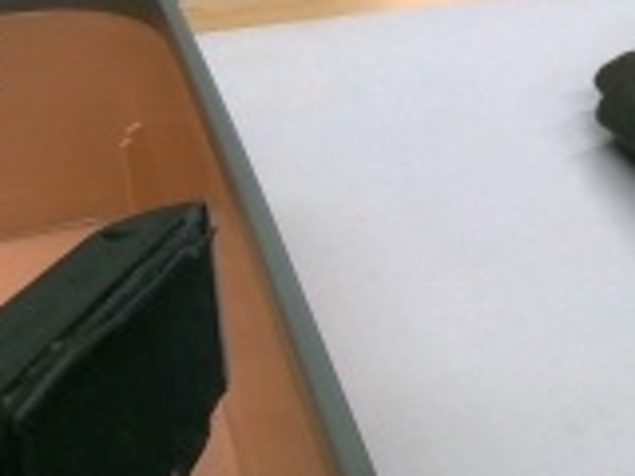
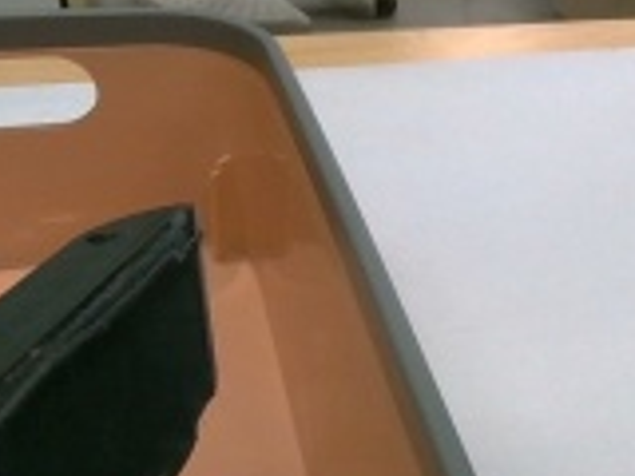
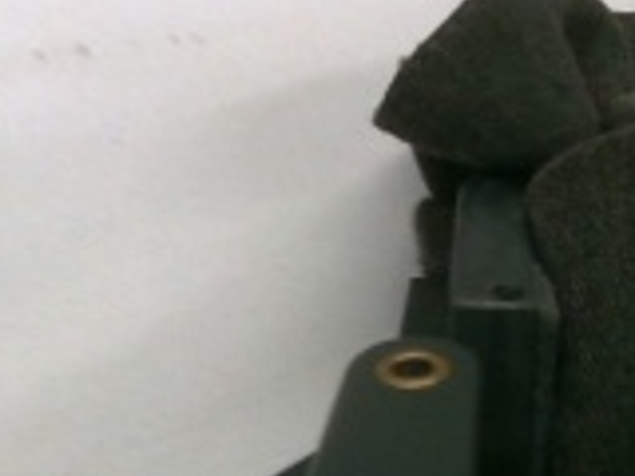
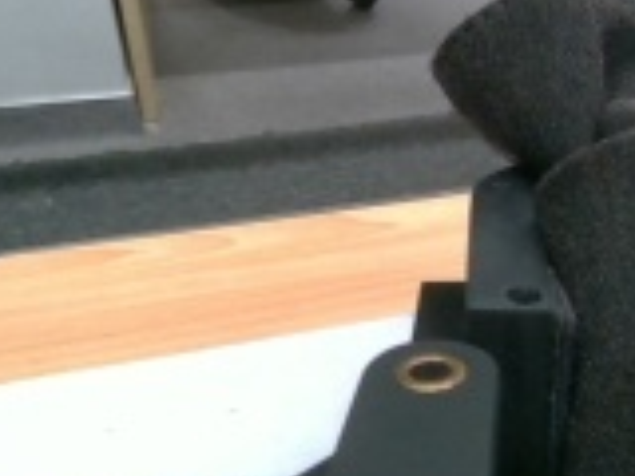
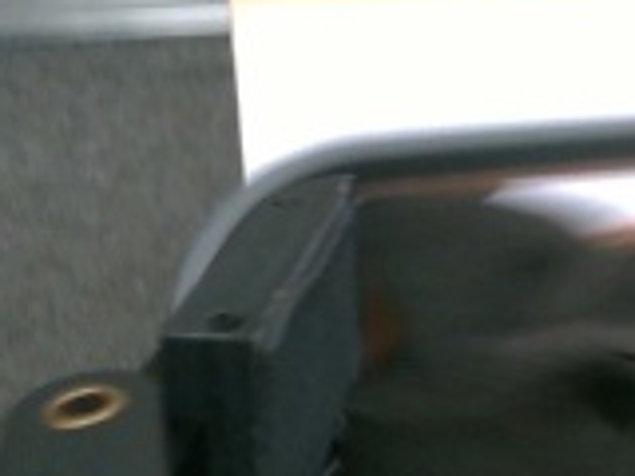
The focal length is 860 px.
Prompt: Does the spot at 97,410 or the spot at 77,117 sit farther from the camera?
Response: the spot at 77,117

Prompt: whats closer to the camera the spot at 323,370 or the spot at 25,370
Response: the spot at 323,370

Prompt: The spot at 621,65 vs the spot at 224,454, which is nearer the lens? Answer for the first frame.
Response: the spot at 224,454

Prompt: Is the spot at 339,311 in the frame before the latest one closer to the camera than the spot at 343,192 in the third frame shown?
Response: no

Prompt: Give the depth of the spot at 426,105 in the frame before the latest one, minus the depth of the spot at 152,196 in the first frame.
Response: 127.4cm

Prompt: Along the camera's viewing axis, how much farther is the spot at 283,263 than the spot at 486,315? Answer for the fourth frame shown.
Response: 37.4cm

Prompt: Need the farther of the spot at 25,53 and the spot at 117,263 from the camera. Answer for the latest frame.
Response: the spot at 25,53

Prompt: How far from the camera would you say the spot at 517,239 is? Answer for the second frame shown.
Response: 33.1cm

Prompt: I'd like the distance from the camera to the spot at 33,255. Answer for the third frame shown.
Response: 12.9cm

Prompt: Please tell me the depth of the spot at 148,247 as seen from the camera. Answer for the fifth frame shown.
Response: 100.6cm

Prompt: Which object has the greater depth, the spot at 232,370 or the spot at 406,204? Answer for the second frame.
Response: the spot at 406,204

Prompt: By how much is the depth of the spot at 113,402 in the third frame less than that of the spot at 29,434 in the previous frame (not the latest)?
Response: 24.5cm

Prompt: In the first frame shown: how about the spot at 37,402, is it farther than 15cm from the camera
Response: no

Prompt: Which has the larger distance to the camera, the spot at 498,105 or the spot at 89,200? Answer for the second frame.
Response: the spot at 498,105

